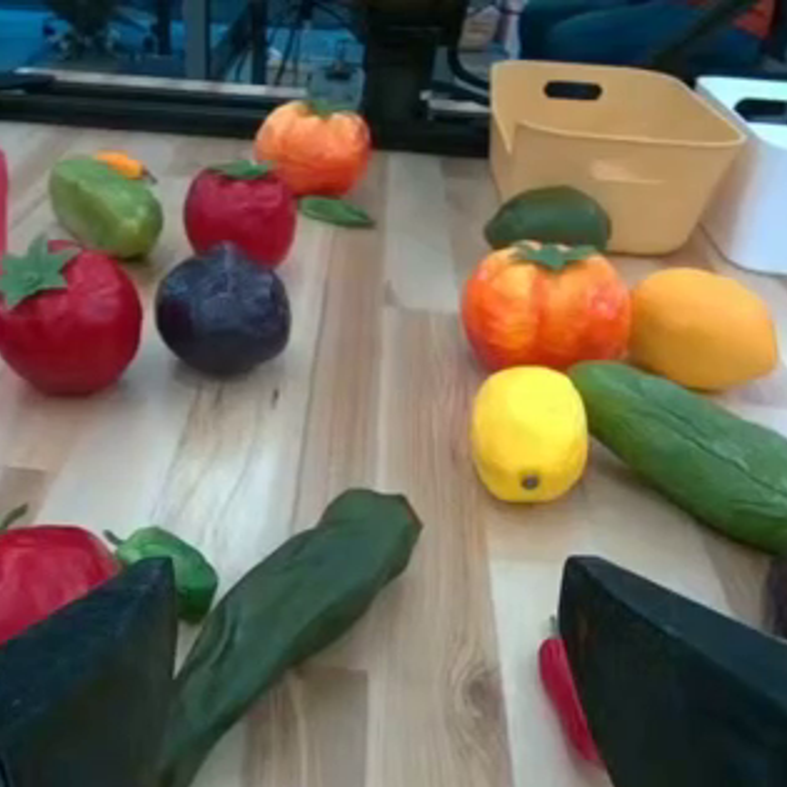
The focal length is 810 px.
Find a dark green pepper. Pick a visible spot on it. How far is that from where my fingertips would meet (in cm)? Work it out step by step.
Where the fingertips would meet: pixel (370, 599), depth: about 11.0 cm
Dark green pepper: pixel (288, 600), depth: about 24.4 cm
Forward = object depth - fingertip depth = 24.4 - 11.0 = 13.4 cm
Right of the fingertips: about -1.2 cm
Down from the fingertips: about 2.4 cm
Straight-line distance = sqrt(forward^2 + right^2 + down^2) = sqrt(13.4^2 + (-1.2)^2 + 2.4^2) = 13.7 cm
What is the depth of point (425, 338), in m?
0.440
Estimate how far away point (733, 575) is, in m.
0.305
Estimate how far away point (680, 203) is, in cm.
50.2
